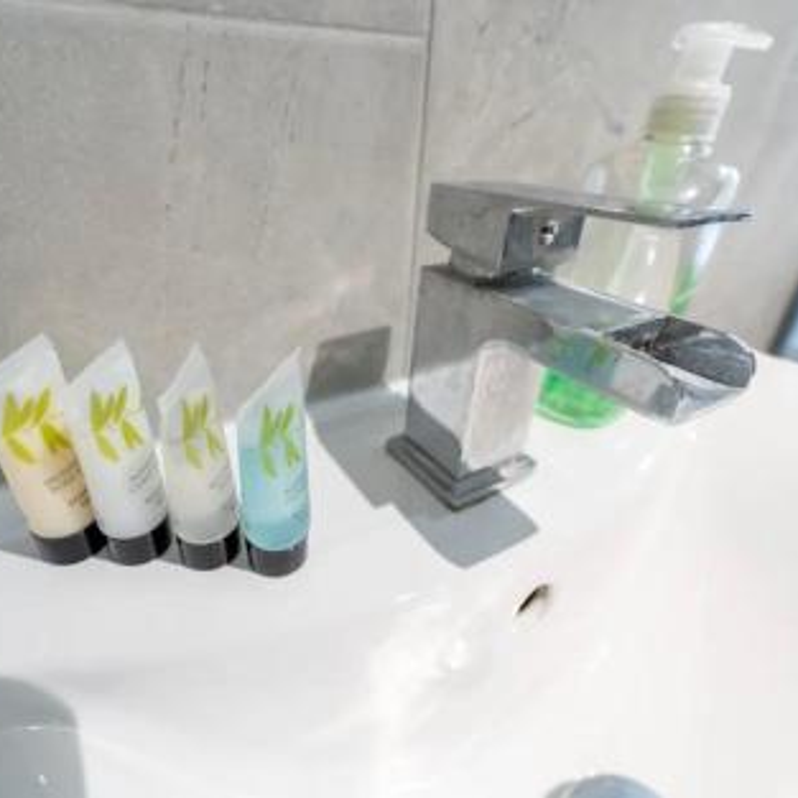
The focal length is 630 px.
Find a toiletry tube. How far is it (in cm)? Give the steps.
Position in the image: (36, 449)
Opposite edges: (6, 358), (72, 562)
Span in pixels = √((72 - 6)² + (562 - 358)²) = 214 px
Physical span ≈ 7.1 cm
Distance from the camera = focal length × physical span / span in pixels = 630 × 7.1 / 214 = 20.9 cm
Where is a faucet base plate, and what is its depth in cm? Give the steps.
Position in the image: (457, 485)
Opposite edges: (386, 449), (521, 480)
Span in pixels = √((521 - 386)² + (480 - 449)²) = 139 px
Physical span ≈ 6.2 cm
Distance from the camera = focal length × physical span / span in pixels = 630 × 6.2 / 139 = 28.1 cm
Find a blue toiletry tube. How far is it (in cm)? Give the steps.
Position in the image: (274, 472)
Opposite edges: (274, 574), (289, 355)
Span in pixels = √((289 - 274)² + (574 - 355)²) = 220 px
Physical span ≈ 7.7 cm
Distance from the camera = focal length × physical span / span in pixels = 630 × 7.7 / 220 = 22.1 cm
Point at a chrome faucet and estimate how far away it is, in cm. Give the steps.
Position in the image: (539, 330)
Opposite edges: (411, 386), (745, 215)
Span in pixels = √((745 - 411)² + (386 - 215)²) = 375 px
Physical span ≈ 14.1 cm
Distance from the camera = focal length × physical span / span in pixels = 630 × 14.1 / 375 = 23.7 cm
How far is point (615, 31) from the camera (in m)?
0.302
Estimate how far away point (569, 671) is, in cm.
30.0
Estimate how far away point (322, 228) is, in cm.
27.4
